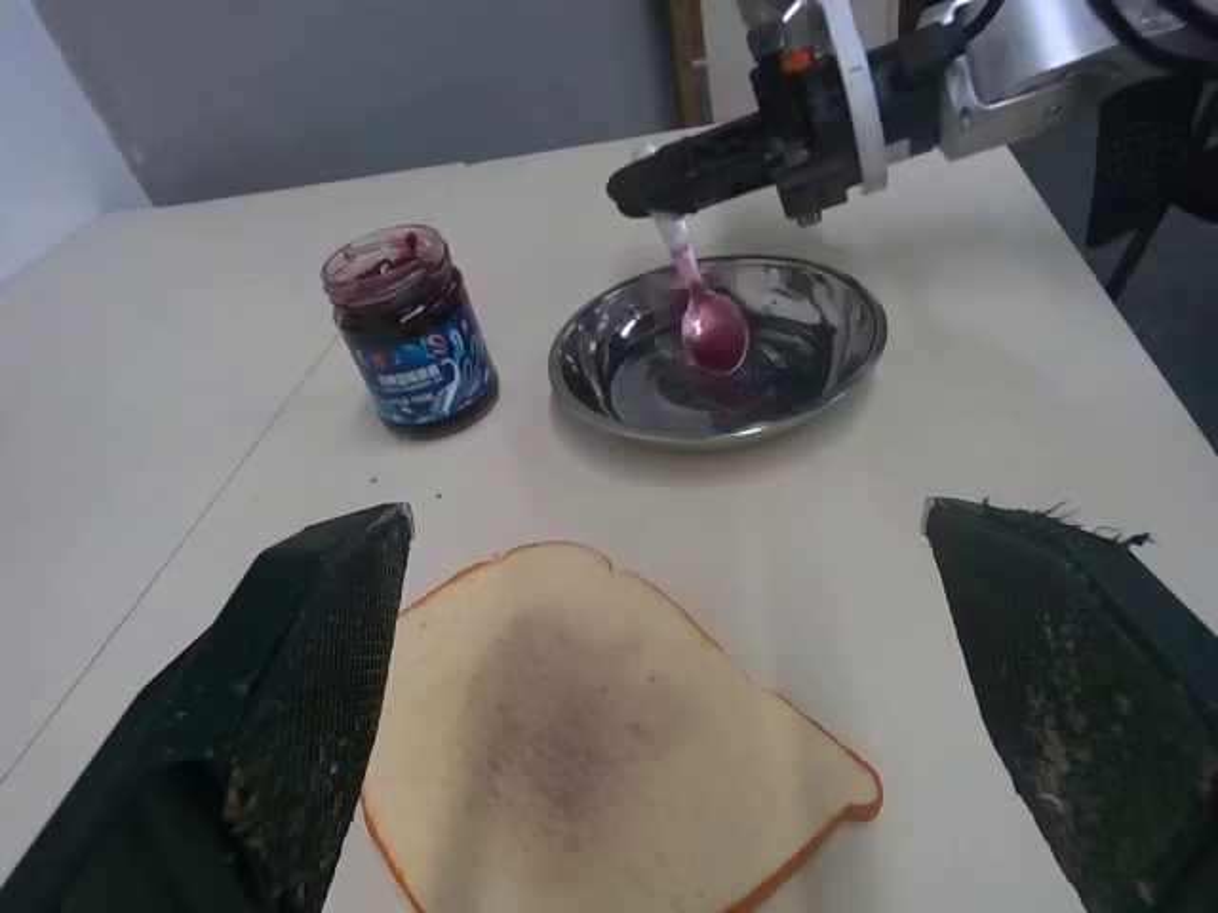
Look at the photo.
Prompt: In the camera's image, would moving the jam at pixel column 394, row 286 straight to the left head it toward the bread slice at pixel column 577, row 759?
a: yes
b: no
Response: b

Prompt: Rejecting the object shown lower in the frame, which of the bread slice at pixel column 577, row 759 or the jam at pixel column 394, row 286 would be chosen?
a: the bread slice
b: the jam
Response: b

Prompt: If the jam at pixel column 394, row 286 is towed to the right on screen, is it being pulled toward the bread slice at pixel column 577, row 759?
a: yes
b: no
Response: a

Prompt: A helper must lay a rope straight from the camera to one object. Which requires the longest rope, the bread slice at pixel column 577, row 759 or the jam at pixel column 394, row 286?
a: the jam
b: the bread slice
Response: a

